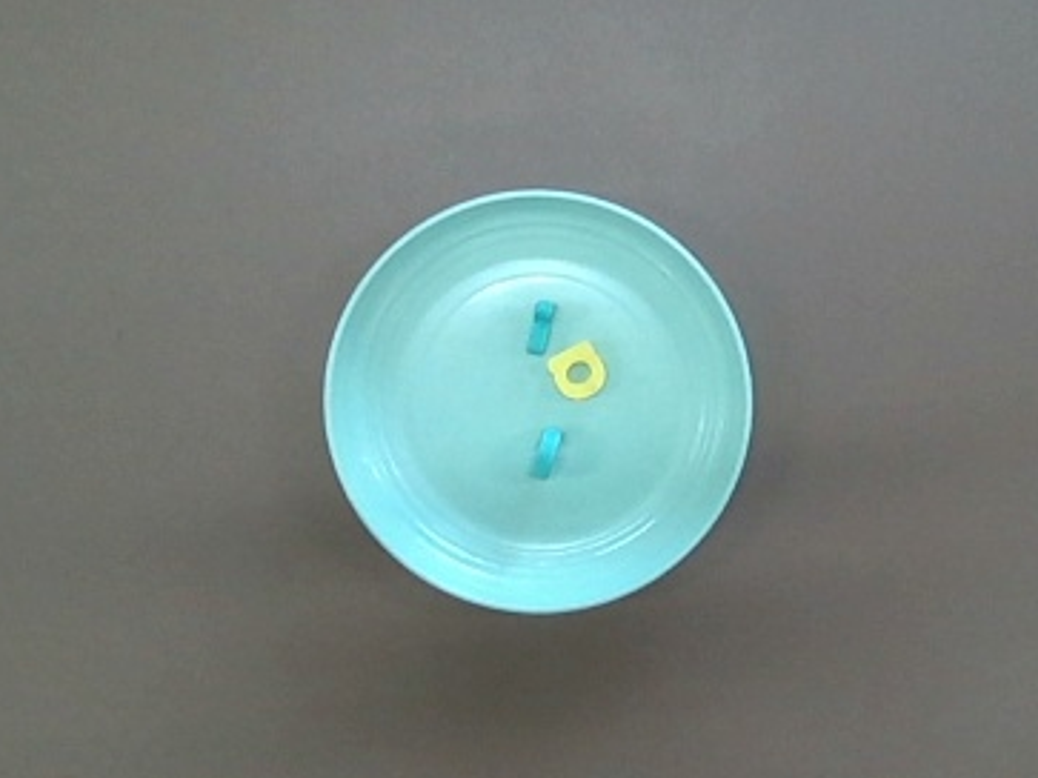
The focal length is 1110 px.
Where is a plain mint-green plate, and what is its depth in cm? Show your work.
Position in the image: (441, 401)
Edges: (388, 251), (688, 551)
Apparent size = √((688 − 388)² + (551 − 251)²) = 424 px
True size ≈ 19.7 cm
Depth = focal length × true size / apparent size = 1110 × 19.7 / 424 = 51.6 cm
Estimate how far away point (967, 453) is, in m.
0.55
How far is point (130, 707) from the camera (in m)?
0.55
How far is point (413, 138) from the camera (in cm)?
52.2
